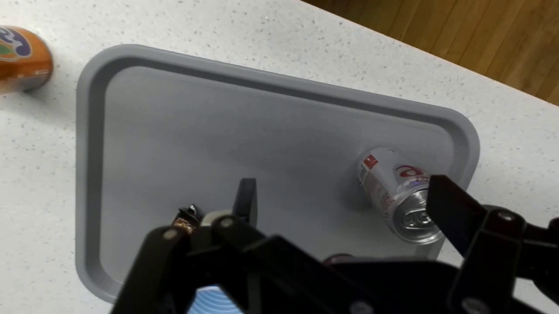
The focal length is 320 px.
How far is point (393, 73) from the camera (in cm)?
32.8
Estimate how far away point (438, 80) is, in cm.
33.2
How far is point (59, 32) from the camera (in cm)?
29.9
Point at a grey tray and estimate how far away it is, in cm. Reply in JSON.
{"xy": [194, 123], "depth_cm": 33.2}
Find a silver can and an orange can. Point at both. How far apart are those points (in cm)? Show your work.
Silver can: at (393, 180), depth ≈ 27.7 cm
Orange can: at (26, 59), depth ≈ 27.7 cm
Gap in the image plane ≈ 33.5 cm
Depth gap = 27.7 - 27.7 = 0.0 cm
Distance = √(gap in the image plane² + depth gap²) = √(33.5² + 0.0²) = 33.5 cm
